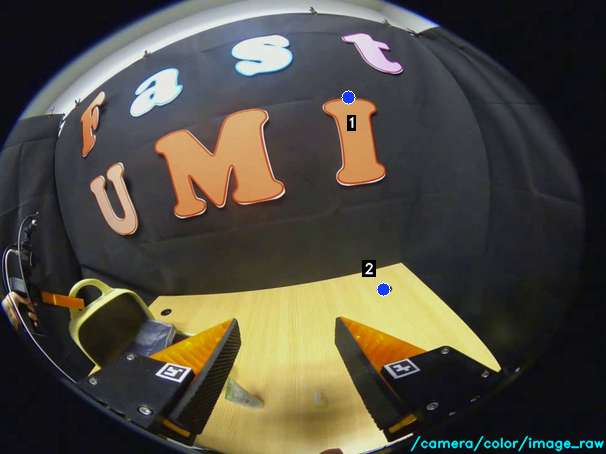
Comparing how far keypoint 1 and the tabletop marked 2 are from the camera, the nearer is keypoint 1.
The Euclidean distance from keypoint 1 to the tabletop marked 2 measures 0.674 metres.
